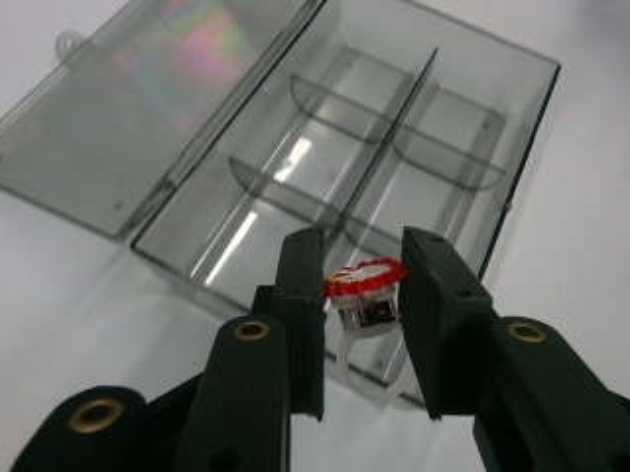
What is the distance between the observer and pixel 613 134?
253 millimetres

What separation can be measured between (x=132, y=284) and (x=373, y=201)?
0.125 meters

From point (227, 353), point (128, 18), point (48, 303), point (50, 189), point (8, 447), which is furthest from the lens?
point (128, 18)

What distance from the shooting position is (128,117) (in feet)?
0.785

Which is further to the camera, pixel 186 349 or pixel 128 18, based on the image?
pixel 128 18

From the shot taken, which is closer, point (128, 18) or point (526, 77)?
point (526, 77)

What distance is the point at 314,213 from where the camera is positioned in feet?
0.718

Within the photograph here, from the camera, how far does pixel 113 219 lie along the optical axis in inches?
8.40

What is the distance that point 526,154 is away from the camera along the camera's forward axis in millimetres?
192

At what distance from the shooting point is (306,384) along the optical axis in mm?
80

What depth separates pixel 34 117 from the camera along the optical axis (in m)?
0.235

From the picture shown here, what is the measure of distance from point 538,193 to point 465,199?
4.4 cm

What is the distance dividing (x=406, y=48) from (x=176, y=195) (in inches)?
6.33

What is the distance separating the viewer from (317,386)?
3.19 inches

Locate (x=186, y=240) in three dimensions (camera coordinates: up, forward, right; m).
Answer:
(-0.002, 0.204, -0.061)

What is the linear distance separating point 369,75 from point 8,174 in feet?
0.670

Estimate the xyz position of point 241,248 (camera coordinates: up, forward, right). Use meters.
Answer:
(-0.006, 0.210, -0.036)

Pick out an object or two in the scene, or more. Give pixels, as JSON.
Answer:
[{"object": "small red-and-white ring", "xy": [361, 295]}]
